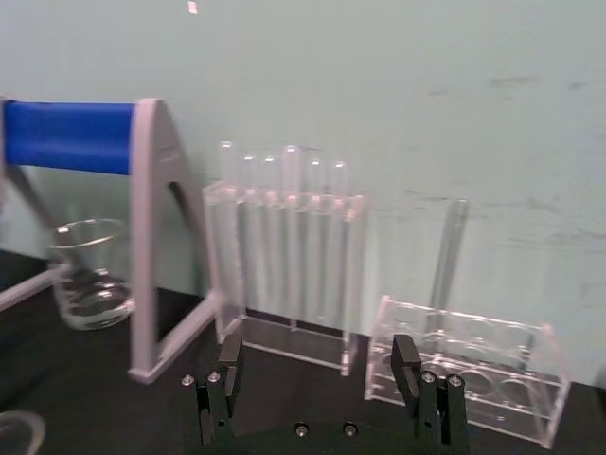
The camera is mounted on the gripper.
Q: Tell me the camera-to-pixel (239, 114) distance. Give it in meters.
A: 0.410 m
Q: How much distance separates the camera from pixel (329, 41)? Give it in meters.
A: 0.346 m
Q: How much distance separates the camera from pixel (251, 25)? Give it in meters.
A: 0.369 m
